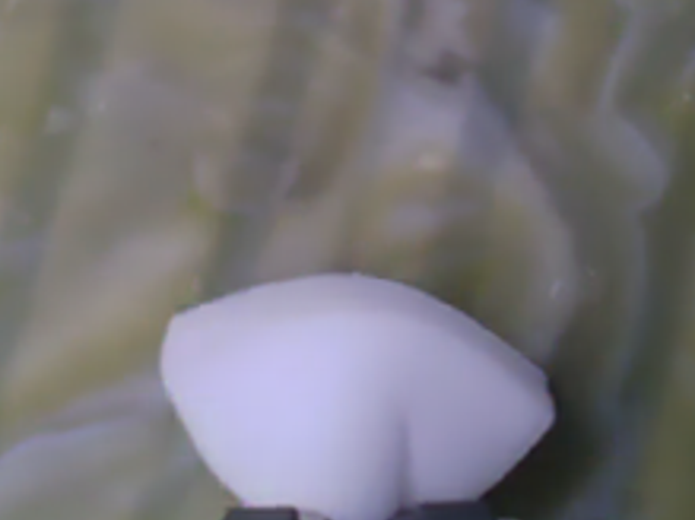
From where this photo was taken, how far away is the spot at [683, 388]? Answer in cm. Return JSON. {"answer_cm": 26.7}
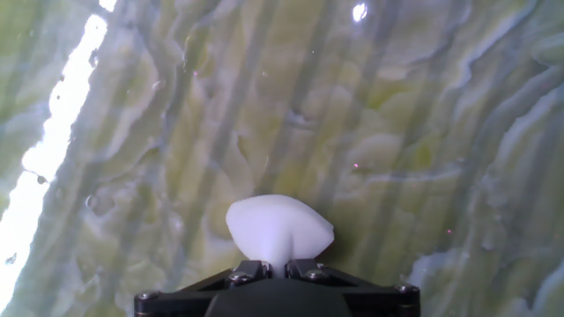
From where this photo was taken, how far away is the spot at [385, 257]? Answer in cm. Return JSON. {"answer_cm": 23.3}
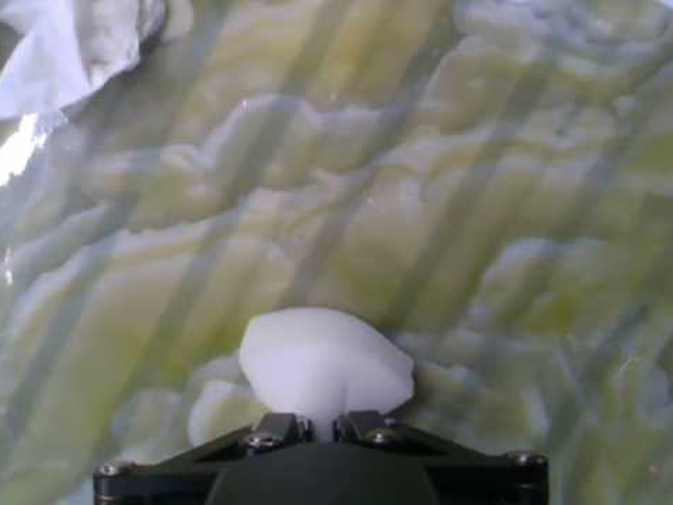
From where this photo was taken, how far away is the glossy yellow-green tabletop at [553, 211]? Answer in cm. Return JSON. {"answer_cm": 24.2}
